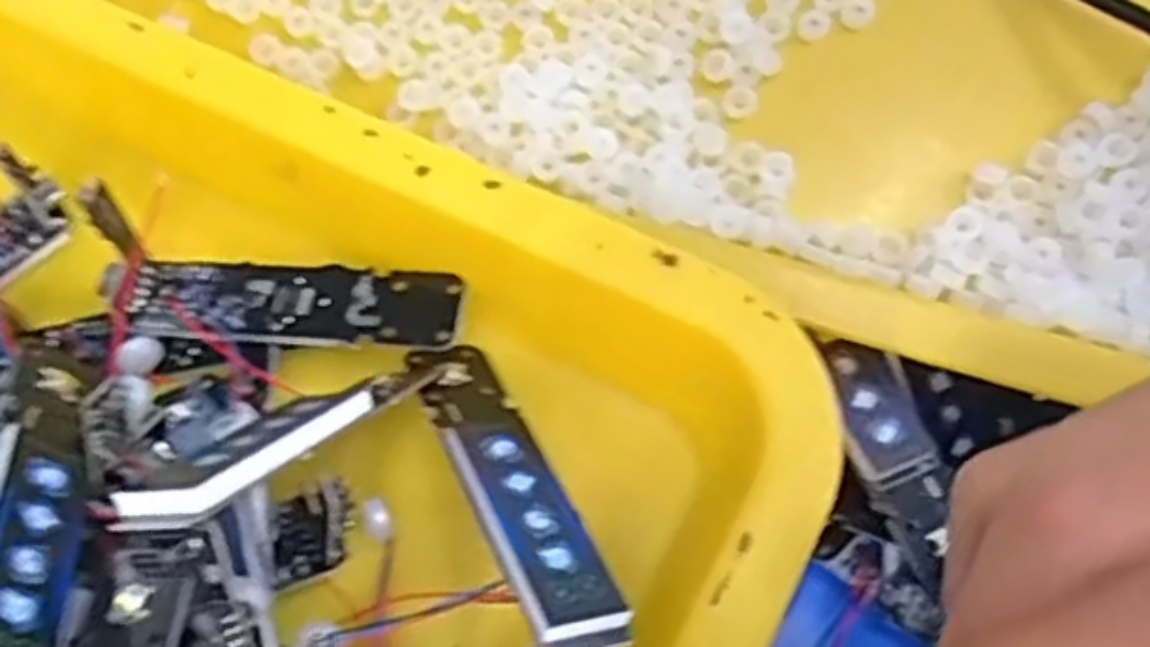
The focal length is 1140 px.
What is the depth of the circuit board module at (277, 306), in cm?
24.8
